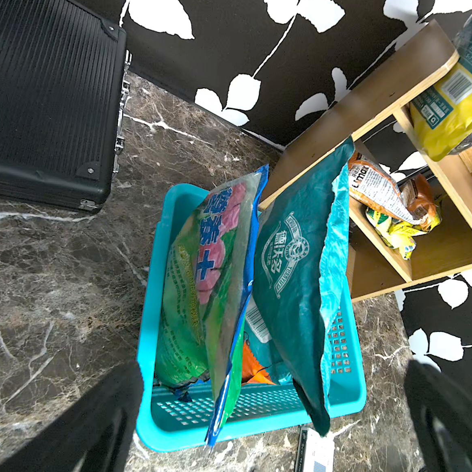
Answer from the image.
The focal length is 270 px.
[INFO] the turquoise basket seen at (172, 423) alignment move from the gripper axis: Left: 9.5 centimeters and down: 18.3 centimeters.
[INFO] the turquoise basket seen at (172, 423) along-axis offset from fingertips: 8.4 centimeters.
